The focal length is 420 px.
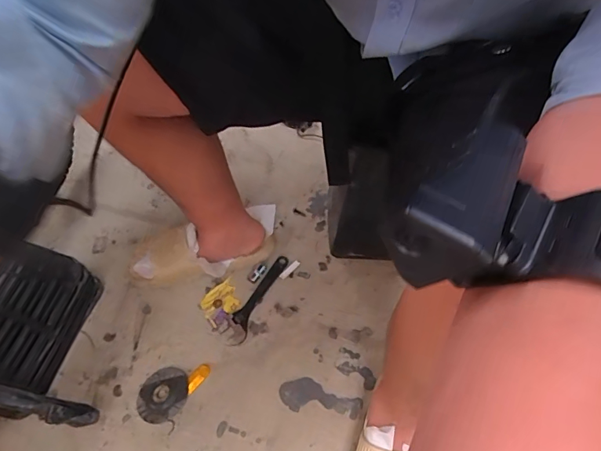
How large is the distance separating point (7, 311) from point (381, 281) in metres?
0.617

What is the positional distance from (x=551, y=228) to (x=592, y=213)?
1.2cm

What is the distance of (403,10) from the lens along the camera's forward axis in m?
0.318

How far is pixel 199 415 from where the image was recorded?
69.8 centimetres

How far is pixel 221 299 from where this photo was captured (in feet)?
2.701

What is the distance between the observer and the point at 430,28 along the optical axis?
315 mm

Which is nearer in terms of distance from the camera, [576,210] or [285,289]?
[576,210]

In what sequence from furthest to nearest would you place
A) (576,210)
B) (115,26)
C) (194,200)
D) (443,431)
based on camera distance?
(194,200), (115,26), (576,210), (443,431)

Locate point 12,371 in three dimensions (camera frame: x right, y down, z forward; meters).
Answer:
(-0.449, 0.228, 0.679)

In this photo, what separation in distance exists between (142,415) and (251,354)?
198mm

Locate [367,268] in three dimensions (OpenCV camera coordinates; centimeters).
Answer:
(13.1, 8.2, 80.4)

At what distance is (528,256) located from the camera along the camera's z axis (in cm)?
13.2

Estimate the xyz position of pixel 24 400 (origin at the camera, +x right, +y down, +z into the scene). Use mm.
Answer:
(-400, 255, 630)

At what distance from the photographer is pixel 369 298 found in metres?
0.771

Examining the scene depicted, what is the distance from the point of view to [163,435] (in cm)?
68.5

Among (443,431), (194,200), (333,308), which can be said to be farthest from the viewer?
(333,308)

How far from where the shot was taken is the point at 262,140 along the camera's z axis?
1.104 m

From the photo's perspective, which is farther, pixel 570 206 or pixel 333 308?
pixel 333 308

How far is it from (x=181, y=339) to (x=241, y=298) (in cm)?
13.0

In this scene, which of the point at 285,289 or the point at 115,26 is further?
the point at 285,289

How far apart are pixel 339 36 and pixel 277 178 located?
1.896 ft

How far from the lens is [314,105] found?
0.506 meters

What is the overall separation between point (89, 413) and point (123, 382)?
9.8 centimetres
